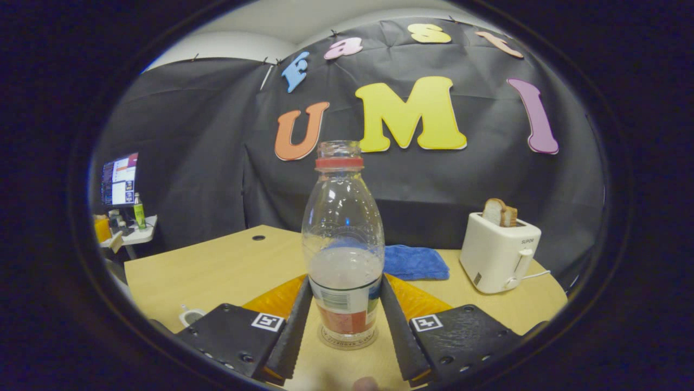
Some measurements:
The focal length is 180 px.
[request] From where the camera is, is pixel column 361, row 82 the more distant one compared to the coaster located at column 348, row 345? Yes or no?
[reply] yes
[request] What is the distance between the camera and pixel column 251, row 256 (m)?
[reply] That's 0.47 metres.
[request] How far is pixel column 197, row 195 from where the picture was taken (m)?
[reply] I'd say 0.74 metres.
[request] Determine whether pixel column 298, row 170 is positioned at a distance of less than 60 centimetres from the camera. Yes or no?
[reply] no
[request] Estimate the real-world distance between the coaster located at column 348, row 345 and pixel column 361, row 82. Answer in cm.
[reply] Approximately 84 centimetres.
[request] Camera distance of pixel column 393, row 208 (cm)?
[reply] That's 57 centimetres.
